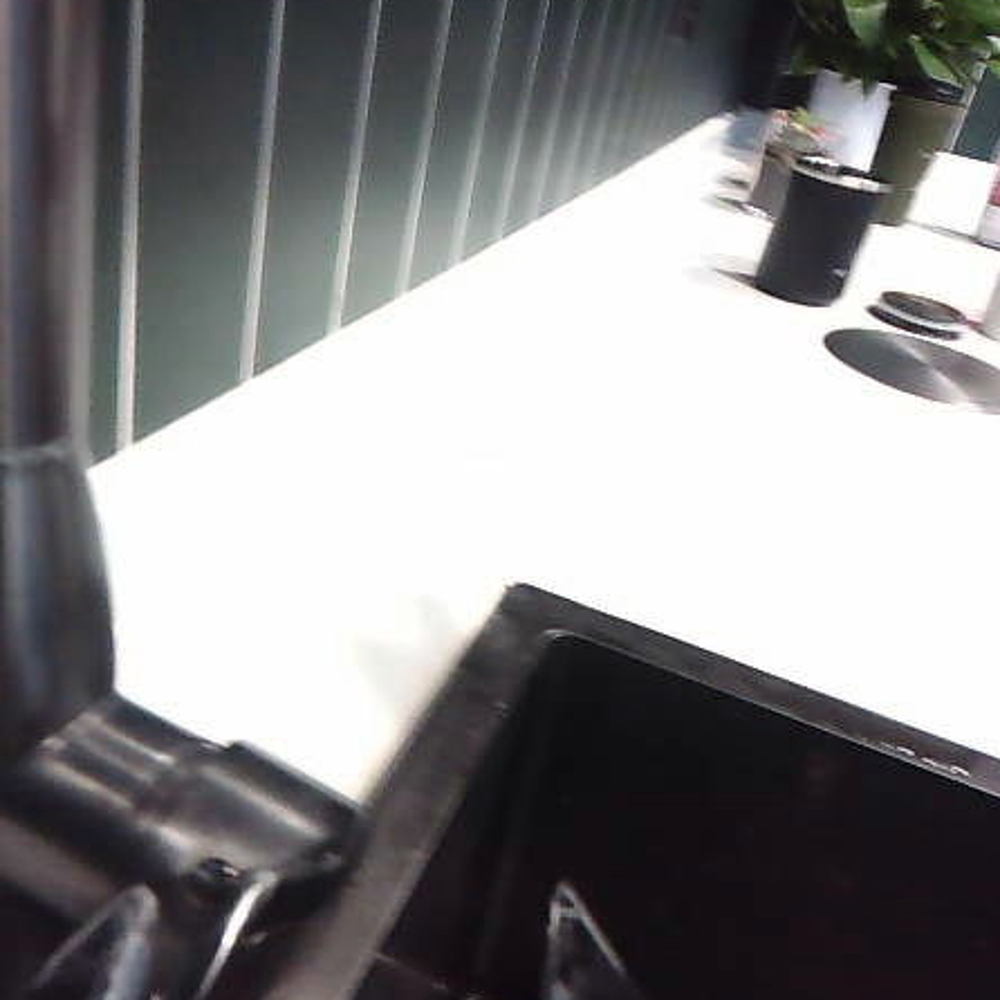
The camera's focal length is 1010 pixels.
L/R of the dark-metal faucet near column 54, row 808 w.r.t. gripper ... left
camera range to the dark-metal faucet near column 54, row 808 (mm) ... 174
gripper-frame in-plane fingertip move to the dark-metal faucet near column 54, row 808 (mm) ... 59 left, 47 down
